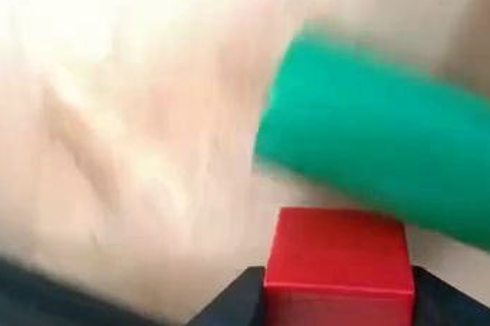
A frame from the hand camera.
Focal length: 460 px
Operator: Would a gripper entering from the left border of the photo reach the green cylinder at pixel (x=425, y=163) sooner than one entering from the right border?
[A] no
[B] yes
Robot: A
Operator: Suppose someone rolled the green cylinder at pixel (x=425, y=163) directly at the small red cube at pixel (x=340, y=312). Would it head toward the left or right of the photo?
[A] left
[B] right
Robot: A
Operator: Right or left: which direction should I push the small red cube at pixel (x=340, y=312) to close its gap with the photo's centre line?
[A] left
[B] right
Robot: A
